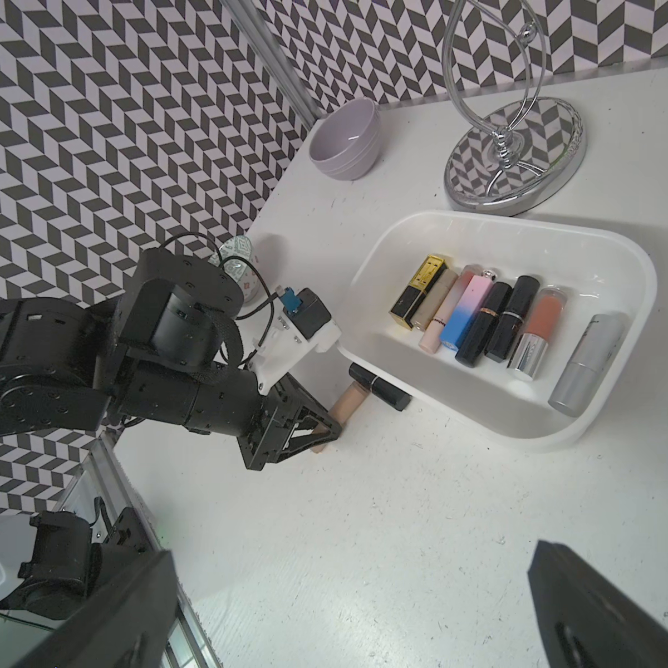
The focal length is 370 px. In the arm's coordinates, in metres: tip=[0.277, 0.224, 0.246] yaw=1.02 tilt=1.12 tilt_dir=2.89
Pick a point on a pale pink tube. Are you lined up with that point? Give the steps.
Pale pink tube: at (435, 329)
Going straight down, the gripper lands at: (507, 593)
Error right in the picture ≈ -0.014 m
Error up in the picture ≈ 0.206 m
Picture right, in the arm's axes = (cos(yaw), sin(yaw)) = (cos(1.02), sin(1.02)) = (0.523, 0.852)
Picture up, in the arm's axes = (-sin(yaw), cos(yaw)) = (-0.852, 0.523)
Move = error right × picture right + error up × picture up = -0.014 × (0.523, 0.852) + 0.206 × (-0.852, 0.523) = (-0.183, 0.096) m
New position = tip + move = (0.277, 0.224) + (-0.183, 0.096) = (0.094, 0.320) m
Length of the move = √((-0.183)² + 0.096²) = 0.207 m
Lined up (within 0.02 m)? 0.207 ≥ 0.02, so no
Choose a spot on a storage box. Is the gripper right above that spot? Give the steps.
Storage box: at (519, 224)
Going straight down, the gripper lands at: (507, 593)
Error right in the picture ≈ 0.078 m
Error up in the picture ≈ 0.243 m
Picture right, in the arm's axes = (cos(yaw), sin(yaw)) = (cos(1.02), sin(1.02)) = (0.523, 0.852)
Picture up, in the arm's axes = (-sin(yaw), cos(yaw)) = (-0.852, 0.523)
Move = error right × picture right + error up × picture up = 0.078 × (0.523, 0.852) + 0.243 × (-0.852, 0.523) = (-0.166, 0.194) m
New position = tip + move = (0.277, 0.224) + (-0.166, 0.194) = (0.111, 0.418) m
Length of the move = √((-0.166)² + 0.194²) = 0.255 m
Lined up (within 0.02 m)? 0.255 ≥ 0.02, so no
